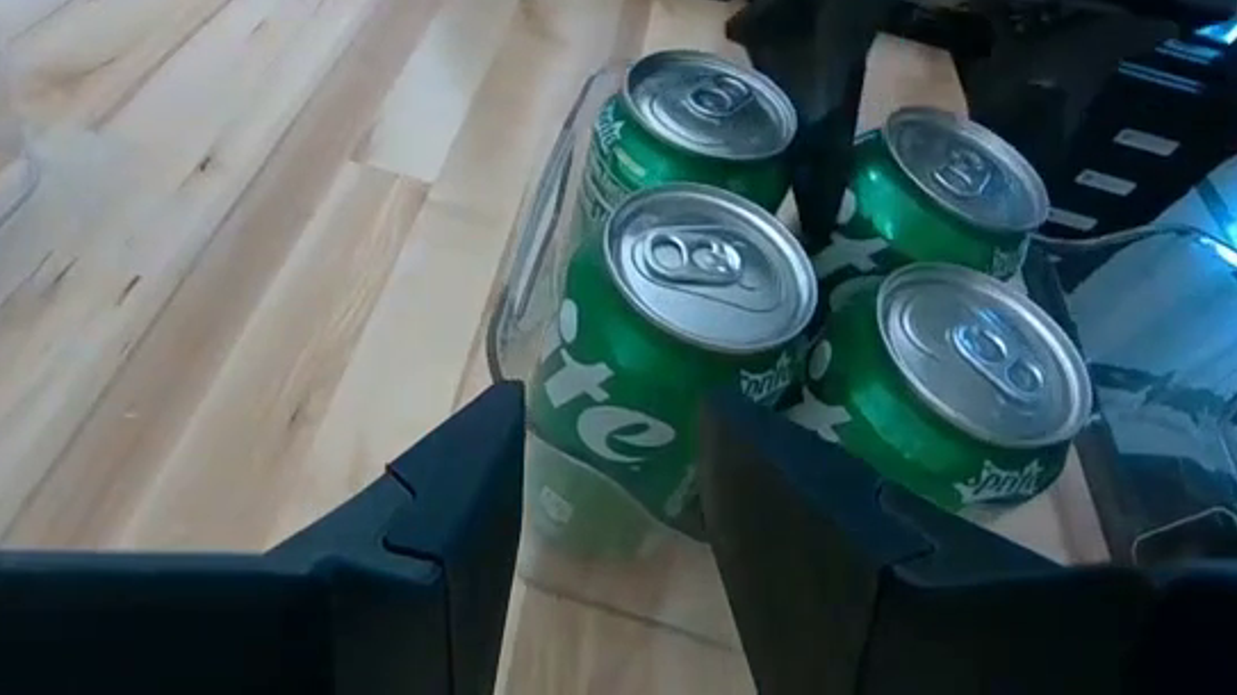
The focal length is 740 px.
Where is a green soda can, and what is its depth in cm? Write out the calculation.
Location: (700, 117)
Endpoints: (592, 140), (797, 125)
Span in the image = sqrt((797 - 592)**2 + (140 - 125)**2) = 206 px
Physical span ~ 6.3 cm
Distance from the camera = focal length * physical span / span in the image = 740 * 6.3 / 206 = 22.6 cm
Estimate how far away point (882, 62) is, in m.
0.53
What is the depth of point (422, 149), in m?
0.38
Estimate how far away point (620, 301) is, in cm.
17.4
